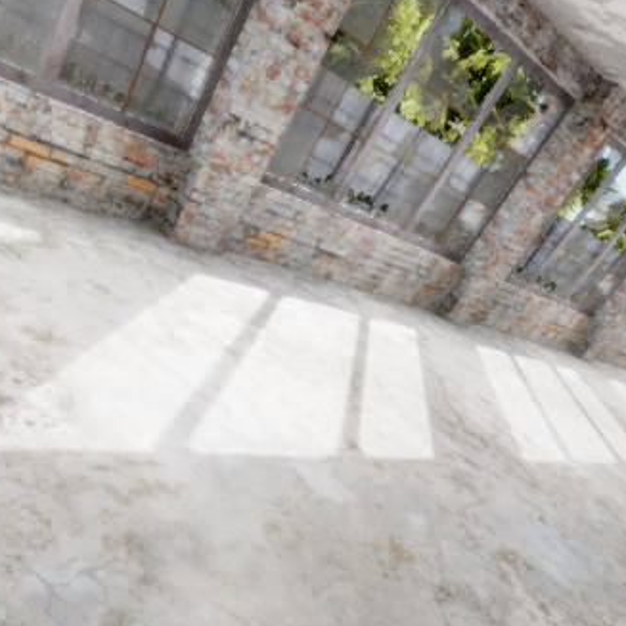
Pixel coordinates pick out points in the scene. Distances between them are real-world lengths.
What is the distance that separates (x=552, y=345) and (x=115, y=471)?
33.8 feet

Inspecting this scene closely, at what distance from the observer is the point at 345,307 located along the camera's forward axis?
6577mm

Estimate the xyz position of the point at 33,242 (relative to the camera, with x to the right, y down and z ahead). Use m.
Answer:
(-1.85, -0.46, 3.88)

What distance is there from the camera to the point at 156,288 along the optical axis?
14.1 ft

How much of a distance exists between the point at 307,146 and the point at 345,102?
2.08 m

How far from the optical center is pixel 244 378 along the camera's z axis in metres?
3.79

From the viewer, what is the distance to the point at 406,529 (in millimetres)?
3245

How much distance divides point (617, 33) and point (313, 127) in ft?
62.4

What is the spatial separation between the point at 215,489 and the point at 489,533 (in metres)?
1.92

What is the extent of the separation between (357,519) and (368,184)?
25599mm

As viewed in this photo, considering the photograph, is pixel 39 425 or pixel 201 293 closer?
pixel 39 425

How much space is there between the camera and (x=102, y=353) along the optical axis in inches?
123

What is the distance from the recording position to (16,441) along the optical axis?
220 centimetres

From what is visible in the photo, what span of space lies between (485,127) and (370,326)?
2767 centimetres

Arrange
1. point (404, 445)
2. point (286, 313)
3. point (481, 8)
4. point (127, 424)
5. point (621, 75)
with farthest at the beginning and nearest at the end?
point (621, 75), point (481, 8), point (286, 313), point (404, 445), point (127, 424)

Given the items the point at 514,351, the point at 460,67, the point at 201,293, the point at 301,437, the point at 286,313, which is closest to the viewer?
the point at 301,437

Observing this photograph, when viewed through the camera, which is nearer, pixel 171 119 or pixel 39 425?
pixel 39 425

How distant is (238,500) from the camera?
2.65 metres

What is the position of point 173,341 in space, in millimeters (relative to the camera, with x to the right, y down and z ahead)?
(-873, 185, 3704)

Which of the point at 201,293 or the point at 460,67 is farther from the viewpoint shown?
the point at 460,67

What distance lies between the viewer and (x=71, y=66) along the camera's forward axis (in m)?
17.5

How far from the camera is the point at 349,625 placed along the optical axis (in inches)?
92.2

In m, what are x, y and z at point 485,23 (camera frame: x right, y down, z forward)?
(1.58, -2.72, 6.61)
